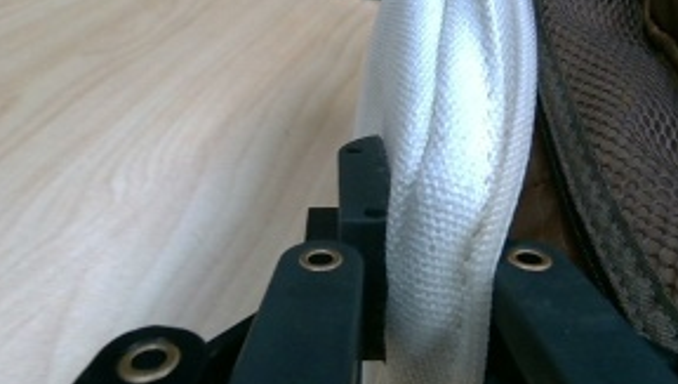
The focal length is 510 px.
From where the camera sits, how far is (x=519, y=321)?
0.07 m

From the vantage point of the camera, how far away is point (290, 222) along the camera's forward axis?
0.25 meters

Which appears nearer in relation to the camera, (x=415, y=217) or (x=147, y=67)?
(x=415, y=217)

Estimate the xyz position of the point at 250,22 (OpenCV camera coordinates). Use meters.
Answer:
(-0.057, -0.110, 0.335)

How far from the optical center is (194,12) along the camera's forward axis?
1.083ft

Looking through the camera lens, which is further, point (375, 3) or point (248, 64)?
point (375, 3)

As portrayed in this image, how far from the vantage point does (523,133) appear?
0.277 ft

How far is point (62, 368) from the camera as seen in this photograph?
0.628ft

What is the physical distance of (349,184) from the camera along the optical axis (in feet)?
0.31

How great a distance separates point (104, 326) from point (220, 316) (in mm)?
44

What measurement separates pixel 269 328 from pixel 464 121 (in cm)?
4.7

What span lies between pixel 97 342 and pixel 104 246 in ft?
0.14

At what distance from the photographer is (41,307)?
0.20 metres

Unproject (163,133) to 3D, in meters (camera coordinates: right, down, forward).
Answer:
(-0.090, -0.030, 0.266)

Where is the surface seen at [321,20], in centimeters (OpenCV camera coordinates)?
(-1.2, -11.8, 35.2)

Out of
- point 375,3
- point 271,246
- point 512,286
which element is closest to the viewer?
point 512,286

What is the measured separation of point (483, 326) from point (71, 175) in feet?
0.72

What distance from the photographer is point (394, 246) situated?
86mm

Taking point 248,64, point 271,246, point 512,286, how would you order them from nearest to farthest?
point 512,286 < point 271,246 < point 248,64

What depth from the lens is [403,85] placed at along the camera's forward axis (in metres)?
0.09

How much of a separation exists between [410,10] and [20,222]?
0.660 ft

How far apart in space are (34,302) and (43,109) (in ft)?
0.35

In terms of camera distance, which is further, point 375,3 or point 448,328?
point 375,3
